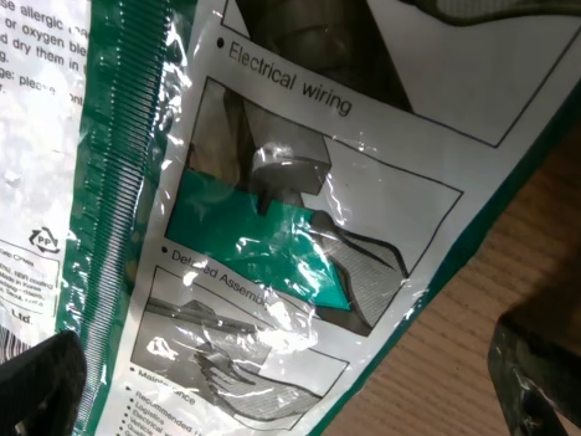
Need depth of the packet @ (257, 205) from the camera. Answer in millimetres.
approximately 82 millimetres
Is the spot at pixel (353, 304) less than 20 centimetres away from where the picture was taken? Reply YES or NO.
YES
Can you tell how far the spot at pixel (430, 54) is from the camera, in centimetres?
approximately 6.6 centimetres
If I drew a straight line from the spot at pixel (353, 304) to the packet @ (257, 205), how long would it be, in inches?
approximately 1.2 inches
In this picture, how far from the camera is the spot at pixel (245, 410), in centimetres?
approximately 11.5 centimetres
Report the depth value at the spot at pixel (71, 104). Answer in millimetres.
approximately 80 millimetres
